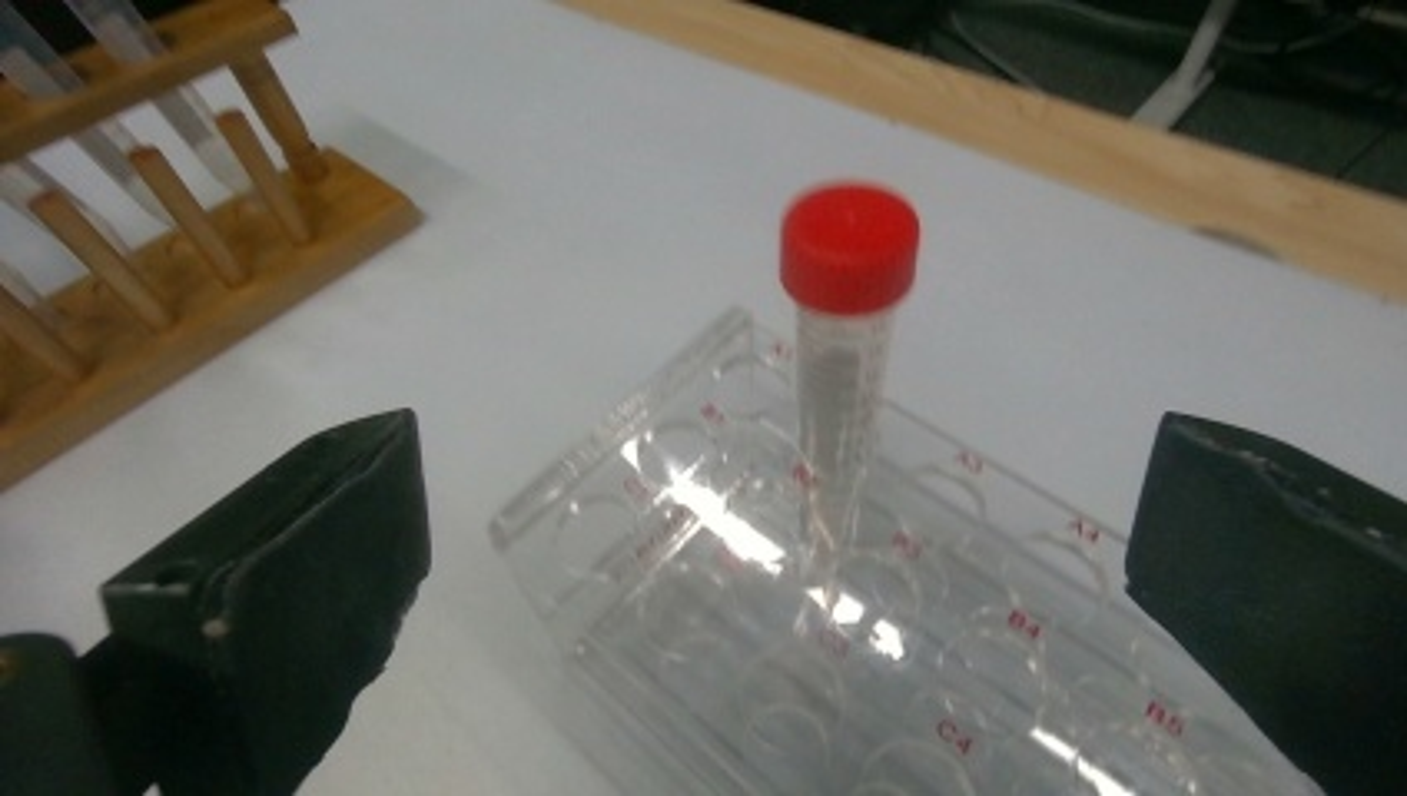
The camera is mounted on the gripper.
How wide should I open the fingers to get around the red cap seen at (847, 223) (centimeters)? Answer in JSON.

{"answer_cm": 1.9}

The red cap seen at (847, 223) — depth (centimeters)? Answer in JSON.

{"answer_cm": 10.7}

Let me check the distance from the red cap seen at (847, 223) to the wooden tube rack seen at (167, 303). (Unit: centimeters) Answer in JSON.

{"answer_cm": 26.9}

